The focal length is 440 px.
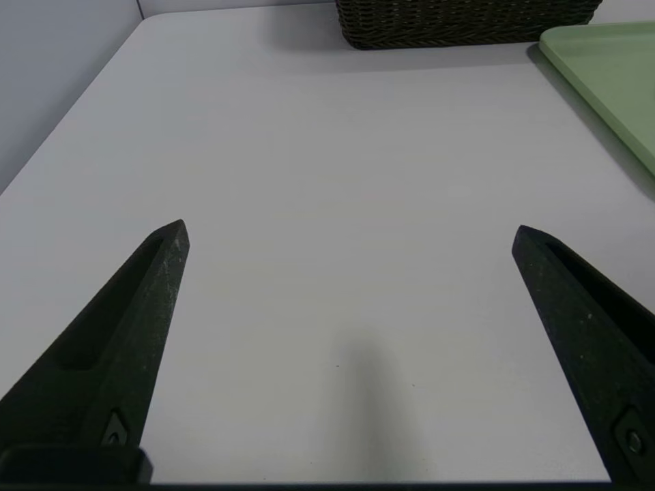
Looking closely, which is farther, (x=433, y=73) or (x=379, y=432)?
(x=433, y=73)

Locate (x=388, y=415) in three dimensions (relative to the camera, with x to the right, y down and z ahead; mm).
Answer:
(25, 69, 178)

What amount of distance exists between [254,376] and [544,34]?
406mm

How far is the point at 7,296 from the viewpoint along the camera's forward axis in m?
0.232

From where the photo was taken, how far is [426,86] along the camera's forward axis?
37.9 centimetres

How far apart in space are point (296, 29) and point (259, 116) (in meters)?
0.193

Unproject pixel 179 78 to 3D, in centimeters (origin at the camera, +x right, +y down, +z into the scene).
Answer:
(-14.2, -16.0, 41.8)

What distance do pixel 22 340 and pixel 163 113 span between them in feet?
0.736

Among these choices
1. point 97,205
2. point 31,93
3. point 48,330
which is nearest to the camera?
point 48,330

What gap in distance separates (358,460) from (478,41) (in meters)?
0.409

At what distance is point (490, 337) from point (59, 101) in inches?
16.04

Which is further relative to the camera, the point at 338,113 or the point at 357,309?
the point at 338,113

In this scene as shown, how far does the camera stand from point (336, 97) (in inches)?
14.73

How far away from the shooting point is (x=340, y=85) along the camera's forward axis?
0.388m

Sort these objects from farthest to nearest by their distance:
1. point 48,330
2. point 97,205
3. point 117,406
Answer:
point 97,205
point 48,330
point 117,406

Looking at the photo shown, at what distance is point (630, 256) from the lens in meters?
0.231

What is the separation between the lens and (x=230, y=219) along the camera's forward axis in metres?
0.269

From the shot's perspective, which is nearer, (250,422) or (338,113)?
(250,422)

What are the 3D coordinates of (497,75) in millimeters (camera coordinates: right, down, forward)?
(149, -148, 387)

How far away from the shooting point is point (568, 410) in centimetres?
17.6

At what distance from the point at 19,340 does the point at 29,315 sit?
1.6 centimetres

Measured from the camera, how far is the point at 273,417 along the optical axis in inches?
7.06

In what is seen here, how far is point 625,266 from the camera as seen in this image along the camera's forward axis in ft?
0.745
